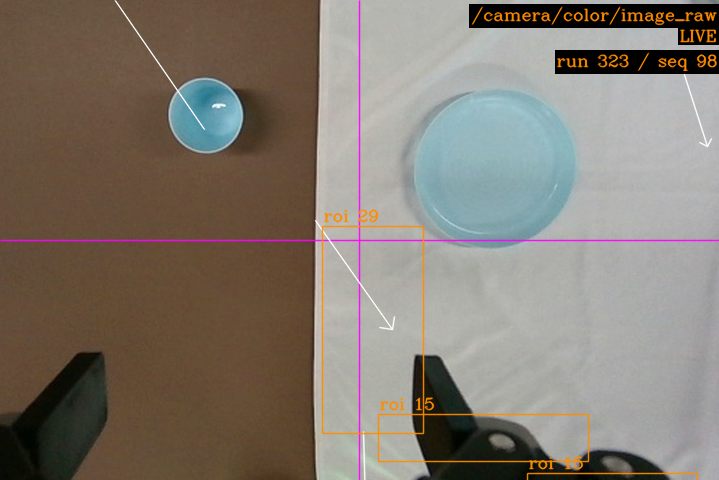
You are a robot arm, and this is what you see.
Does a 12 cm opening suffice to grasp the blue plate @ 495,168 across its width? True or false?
false
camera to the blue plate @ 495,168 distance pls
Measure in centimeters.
61.0 cm
